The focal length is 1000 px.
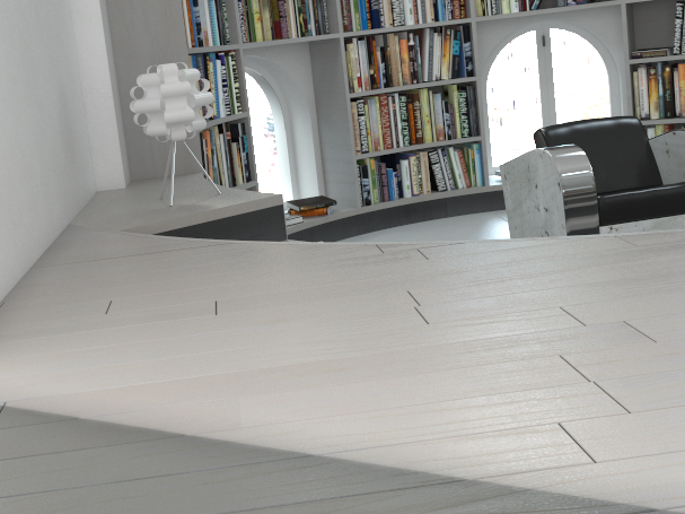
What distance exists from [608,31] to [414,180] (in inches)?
65.0

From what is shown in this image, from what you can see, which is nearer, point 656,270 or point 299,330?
point 299,330

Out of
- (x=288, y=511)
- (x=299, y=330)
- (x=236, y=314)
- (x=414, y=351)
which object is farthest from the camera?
(x=236, y=314)

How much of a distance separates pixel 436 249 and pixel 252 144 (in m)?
3.28

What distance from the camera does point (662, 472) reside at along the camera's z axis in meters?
1.18

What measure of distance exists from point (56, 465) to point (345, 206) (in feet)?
17.0

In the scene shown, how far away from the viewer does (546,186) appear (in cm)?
447

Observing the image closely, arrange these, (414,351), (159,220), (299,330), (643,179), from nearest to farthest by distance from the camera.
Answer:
(414,351) → (299,330) → (159,220) → (643,179)

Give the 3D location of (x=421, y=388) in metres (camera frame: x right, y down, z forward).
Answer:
(0.12, 0.20, 1.53)

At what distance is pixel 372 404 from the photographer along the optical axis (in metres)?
1.47

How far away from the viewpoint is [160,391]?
5.33 feet

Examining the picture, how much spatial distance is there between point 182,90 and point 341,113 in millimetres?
2788

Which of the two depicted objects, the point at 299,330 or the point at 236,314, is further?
the point at 236,314

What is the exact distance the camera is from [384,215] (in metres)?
6.52

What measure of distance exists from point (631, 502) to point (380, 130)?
5.46 m

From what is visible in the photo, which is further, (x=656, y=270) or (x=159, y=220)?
(x=159, y=220)

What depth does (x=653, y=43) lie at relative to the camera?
6640mm

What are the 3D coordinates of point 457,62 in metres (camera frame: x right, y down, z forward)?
(0.75, -1.27, 6.57)

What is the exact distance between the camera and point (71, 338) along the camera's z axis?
200 cm

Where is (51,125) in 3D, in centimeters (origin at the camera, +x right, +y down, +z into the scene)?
(-101, -45, 340)

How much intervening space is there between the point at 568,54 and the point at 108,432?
31.9m

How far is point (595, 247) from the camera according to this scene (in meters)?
2.32

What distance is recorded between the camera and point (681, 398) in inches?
54.9
